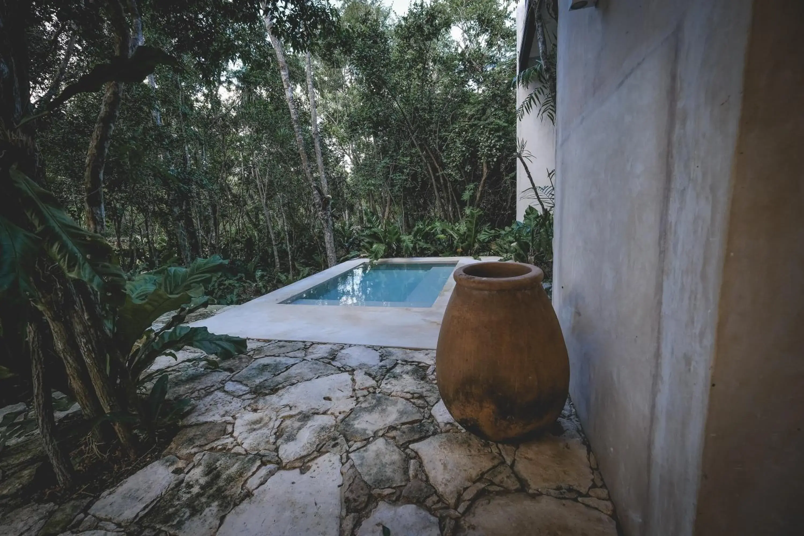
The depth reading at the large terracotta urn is 1.79m.
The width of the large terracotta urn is 0.60m.
